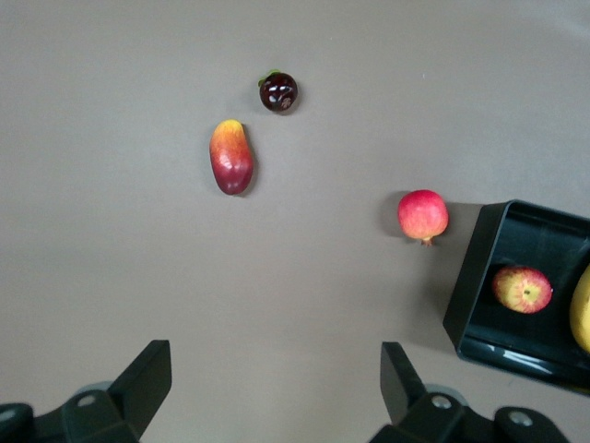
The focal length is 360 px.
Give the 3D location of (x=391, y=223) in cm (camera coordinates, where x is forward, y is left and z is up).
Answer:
(60.5, -15.8, 0.3)

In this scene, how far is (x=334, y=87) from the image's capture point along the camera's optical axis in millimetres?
590

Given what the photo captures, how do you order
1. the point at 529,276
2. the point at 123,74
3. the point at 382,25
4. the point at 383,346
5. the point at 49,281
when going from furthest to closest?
the point at 49,281, the point at 123,74, the point at 382,25, the point at 529,276, the point at 383,346

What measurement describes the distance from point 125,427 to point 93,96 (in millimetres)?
688

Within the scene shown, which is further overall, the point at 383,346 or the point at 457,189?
the point at 457,189

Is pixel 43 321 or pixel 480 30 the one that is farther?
pixel 43 321

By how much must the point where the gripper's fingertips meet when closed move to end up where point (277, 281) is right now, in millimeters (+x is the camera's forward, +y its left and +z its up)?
(469, 25, -36)

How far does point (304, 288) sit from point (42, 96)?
0.582 m

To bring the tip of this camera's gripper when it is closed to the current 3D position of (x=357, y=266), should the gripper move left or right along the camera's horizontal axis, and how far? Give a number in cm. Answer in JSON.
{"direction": "right", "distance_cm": 11.3}

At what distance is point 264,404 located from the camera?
0.660 metres

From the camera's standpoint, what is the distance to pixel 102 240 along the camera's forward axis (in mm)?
654

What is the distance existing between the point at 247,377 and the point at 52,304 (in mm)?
399

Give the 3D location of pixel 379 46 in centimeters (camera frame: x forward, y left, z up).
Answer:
(57.7, -13.2, 29.0)

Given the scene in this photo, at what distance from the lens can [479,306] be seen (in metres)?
0.603

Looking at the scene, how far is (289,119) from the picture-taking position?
23.70 inches

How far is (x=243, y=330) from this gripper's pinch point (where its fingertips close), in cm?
50.9

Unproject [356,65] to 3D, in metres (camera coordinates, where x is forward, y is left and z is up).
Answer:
(0.583, -0.096, 0.263)

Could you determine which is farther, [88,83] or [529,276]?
[88,83]

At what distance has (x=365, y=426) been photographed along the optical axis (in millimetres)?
648

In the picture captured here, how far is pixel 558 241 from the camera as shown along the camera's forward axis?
0.581 metres

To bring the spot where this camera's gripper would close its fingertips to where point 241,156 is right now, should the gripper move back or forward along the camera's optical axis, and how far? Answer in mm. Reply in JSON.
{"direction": "forward", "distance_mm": 404}

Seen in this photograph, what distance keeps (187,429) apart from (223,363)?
15.6 centimetres

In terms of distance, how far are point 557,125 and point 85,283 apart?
862 millimetres

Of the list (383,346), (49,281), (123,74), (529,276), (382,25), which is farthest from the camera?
(49,281)

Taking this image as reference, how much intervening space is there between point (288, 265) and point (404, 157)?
0.269 meters

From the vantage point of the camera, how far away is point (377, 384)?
637mm

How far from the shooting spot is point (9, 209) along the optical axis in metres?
0.664
